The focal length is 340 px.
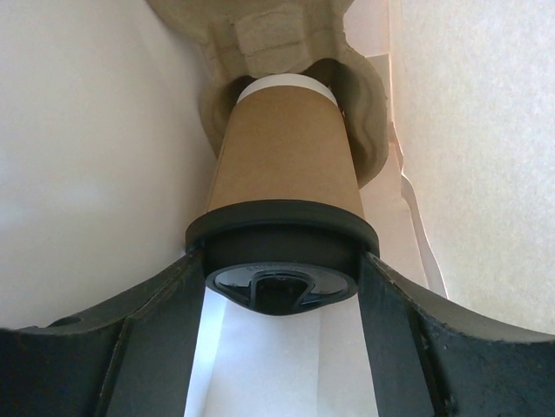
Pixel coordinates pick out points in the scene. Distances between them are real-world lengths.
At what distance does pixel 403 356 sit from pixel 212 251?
7.6 cm

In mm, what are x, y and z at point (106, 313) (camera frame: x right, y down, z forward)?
(-38, 23, 76)

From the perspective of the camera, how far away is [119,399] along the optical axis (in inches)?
2.76

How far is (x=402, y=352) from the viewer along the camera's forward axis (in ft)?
0.293

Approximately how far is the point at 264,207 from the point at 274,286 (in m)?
0.044

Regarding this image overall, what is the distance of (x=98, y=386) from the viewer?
2.42 inches

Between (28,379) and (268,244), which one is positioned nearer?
(28,379)

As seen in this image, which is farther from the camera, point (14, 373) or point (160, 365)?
point (160, 365)

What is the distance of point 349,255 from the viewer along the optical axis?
0.438 feet

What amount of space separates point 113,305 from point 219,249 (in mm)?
51

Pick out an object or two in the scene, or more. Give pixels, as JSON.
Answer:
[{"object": "pulp cup holder", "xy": [268, 34]}, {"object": "takeout coffee", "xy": [281, 165]}]

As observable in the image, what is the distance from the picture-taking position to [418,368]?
3.12 inches

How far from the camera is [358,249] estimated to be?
0.447ft

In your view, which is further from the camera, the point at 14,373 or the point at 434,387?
the point at 434,387

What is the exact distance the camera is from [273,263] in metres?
0.127

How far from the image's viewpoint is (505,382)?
0.050 meters

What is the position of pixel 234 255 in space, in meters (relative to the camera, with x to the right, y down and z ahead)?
(-0.016, 0.017, 0.127)
